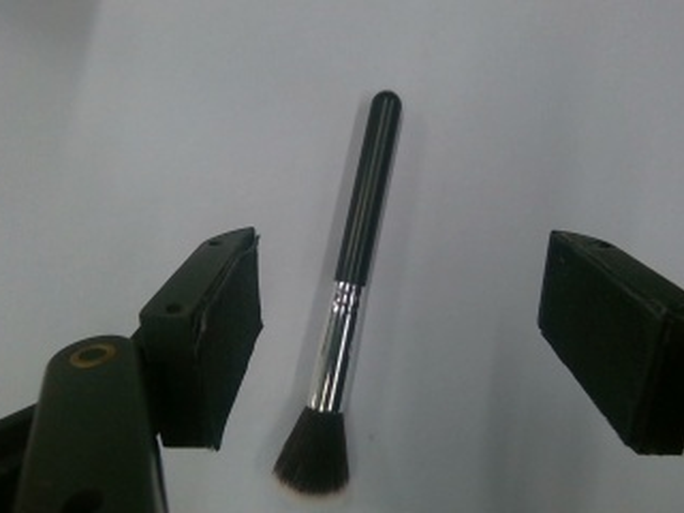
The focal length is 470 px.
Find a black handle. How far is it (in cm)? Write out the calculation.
Pixel: (379, 146)
Opposite edges: (350, 281), (390, 93)
Apparent size = √((390 − 350)² + (281 − 93)²) = 192 px
Physical size ≈ 7.3 cm
Distance = focal length × physical size / apparent size = 470 × 7.3 / 192 = 17.9 cm
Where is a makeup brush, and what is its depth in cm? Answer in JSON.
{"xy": [313, 464], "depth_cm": 16.6}
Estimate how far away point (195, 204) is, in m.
0.18
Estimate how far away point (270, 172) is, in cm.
18.0
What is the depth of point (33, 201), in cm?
17.3
